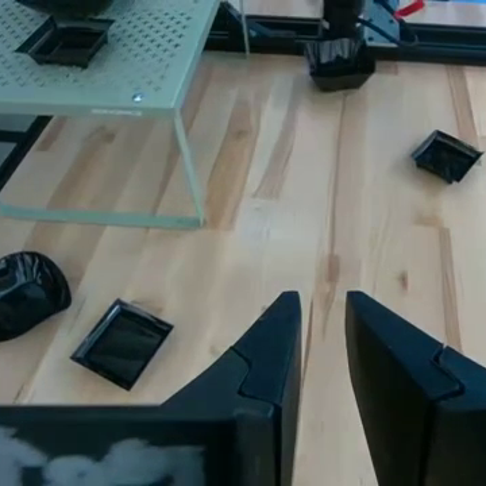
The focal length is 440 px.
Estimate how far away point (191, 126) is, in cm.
55.1
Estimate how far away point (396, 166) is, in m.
0.50
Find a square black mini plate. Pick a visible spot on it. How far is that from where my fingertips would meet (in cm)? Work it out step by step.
Where the fingertips would meet: at (332, 314), depth ≈ 10.9 cm
Square black mini plate: at (123, 342), depth ≈ 36.8 cm
Ahead = object depth − fingertip depth = 36.8 − 10.9 = 25.9 cm
Right of the fingertips ≈ -15.1 cm
Down from the fingertips ≈ 6.8 cm
Distance = √(ahead² + right² + down²) = √(25.9² + (-15.1)² + 6.8²) = 30.7 cm
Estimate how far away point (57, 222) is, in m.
0.46
